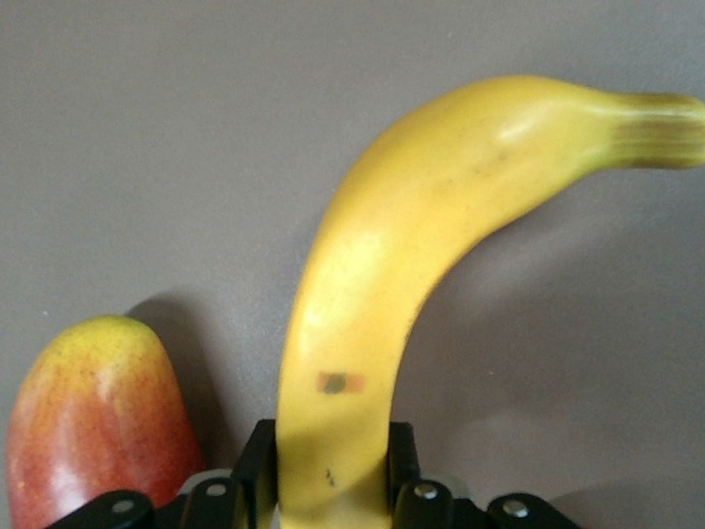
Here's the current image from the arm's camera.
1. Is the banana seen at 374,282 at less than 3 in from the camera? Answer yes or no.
no
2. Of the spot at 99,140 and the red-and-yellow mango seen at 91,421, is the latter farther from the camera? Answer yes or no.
no
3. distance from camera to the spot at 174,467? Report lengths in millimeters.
Estimated at 174 mm.
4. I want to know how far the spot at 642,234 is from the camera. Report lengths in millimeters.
That's 174 mm.
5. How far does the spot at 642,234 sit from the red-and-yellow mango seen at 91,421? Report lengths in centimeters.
I'd say 19.5 cm.
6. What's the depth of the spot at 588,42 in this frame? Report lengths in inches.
It's 6.9 in away.
